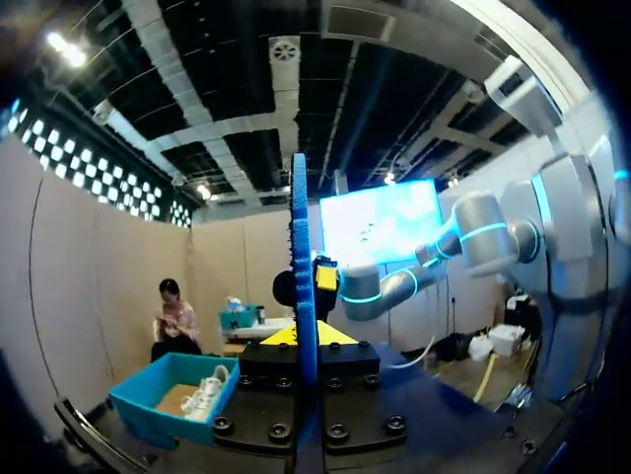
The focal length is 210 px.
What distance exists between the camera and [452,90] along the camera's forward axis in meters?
3.143

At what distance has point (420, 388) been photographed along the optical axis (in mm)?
482

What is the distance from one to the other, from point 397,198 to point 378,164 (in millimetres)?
5376

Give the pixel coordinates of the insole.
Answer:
[300,267]

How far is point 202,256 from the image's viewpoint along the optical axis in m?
2.474

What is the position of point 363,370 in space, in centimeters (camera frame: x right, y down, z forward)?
(2.1, 5.4, 7.4)

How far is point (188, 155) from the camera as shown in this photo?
191.41 inches

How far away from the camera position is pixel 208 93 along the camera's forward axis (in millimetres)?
3151

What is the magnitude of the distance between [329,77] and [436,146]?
4012 mm

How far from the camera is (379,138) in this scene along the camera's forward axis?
16.954ft

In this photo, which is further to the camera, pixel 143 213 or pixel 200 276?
pixel 143 213

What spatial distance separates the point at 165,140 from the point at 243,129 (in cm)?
219.9

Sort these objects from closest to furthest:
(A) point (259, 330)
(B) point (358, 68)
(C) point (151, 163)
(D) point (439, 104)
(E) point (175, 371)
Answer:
(E) point (175, 371), (A) point (259, 330), (B) point (358, 68), (D) point (439, 104), (C) point (151, 163)

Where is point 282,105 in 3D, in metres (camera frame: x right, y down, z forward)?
(-0.689, -3.074, 3.931)

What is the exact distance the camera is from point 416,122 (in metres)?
4.463

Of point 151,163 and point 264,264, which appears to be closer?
point 264,264

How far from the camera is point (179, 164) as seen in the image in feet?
16.779

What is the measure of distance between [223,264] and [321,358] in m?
2.619
